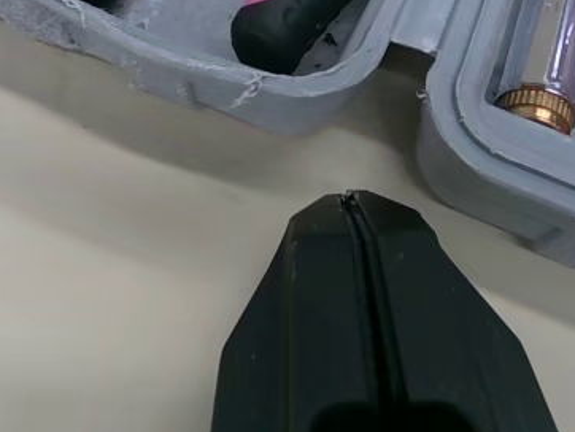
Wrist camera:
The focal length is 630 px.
- what is distance of the point at (18, 5) to the camera
Reply in plain English.
- Roughly 10.3 centimetres from the viewpoint.
- what is distance of the point at (126, 259) to the camera
Reply in plain English.
- Roughly 10.6 centimetres from the viewpoint.
- what is distance of the point at (183, 191) to the camera
Reply in plain English.
- Roughly 11.0 centimetres from the viewpoint.
- what is distance of the point at (242, 259) to the camera
Reply in plain English.
- Roughly 10.6 centimetres from the viewpoint.
- what is distance of the point at (289, 23) to the camera
Reply in plain English.
- Roughly 9.7 centimetres from the viewpoint.
